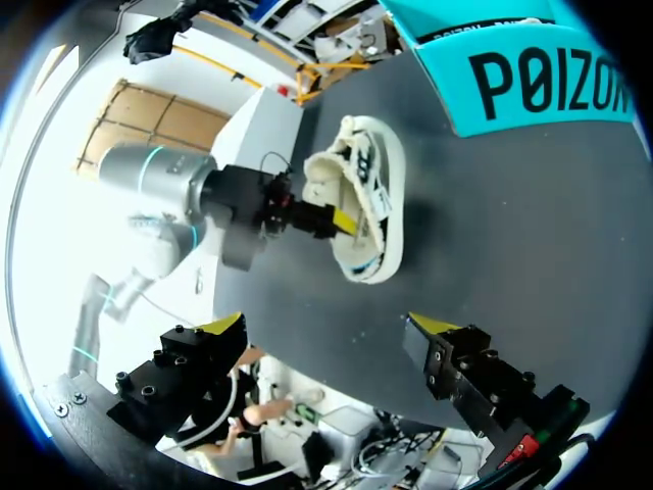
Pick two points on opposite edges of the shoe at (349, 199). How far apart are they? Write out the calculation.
Actual span: about 13.3 cm
Endpoints: (303, 198), (403, 201)
Span in the image = sqrt((403 - 303)^2 + (201 - 198)^2) = 100 px
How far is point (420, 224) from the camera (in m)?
0.259
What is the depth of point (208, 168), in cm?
21.9
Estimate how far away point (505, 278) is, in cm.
17.2
